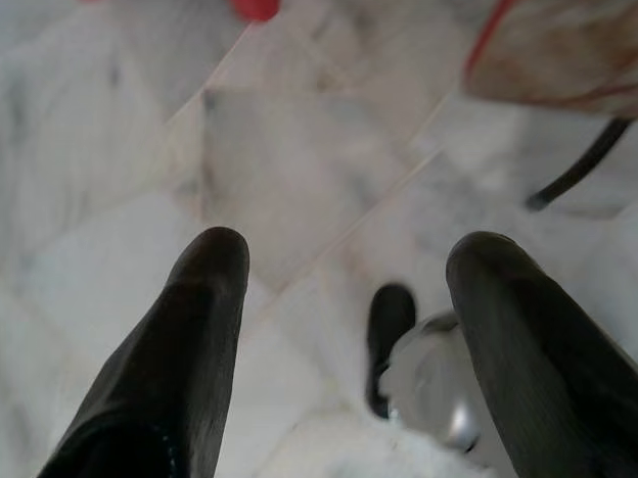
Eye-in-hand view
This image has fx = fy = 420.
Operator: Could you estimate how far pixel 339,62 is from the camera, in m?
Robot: 0.65 m
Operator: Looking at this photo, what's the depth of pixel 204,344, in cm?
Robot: 6 cm
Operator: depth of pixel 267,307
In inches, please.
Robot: 25 in
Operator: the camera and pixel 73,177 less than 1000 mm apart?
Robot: yes
